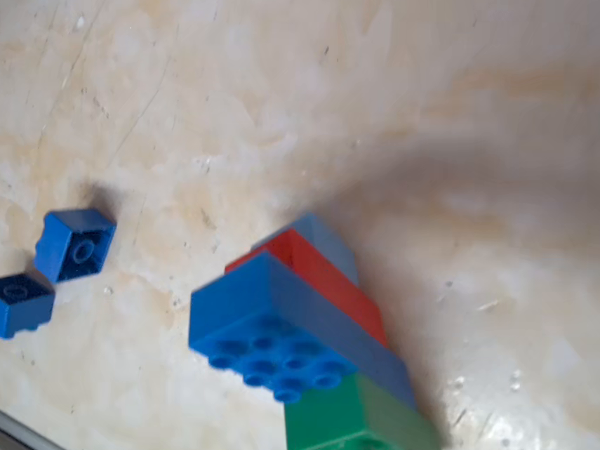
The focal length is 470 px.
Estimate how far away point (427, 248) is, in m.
0.192
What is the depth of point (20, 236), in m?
0.308
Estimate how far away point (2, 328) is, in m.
0.274
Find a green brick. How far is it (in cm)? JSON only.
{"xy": [355, 429], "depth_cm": 14.7}
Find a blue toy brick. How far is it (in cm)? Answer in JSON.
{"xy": [266, 327], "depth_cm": 13.8}
